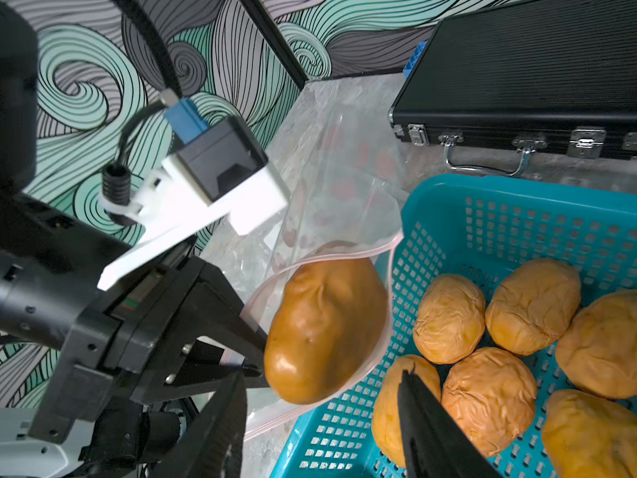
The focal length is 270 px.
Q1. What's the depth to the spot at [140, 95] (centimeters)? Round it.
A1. 56

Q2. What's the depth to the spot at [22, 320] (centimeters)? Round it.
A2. 12

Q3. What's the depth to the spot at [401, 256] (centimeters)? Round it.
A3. 29

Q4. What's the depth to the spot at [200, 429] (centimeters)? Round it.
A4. 7

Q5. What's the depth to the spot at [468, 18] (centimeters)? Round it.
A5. 43

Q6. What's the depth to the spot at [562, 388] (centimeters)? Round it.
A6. 22

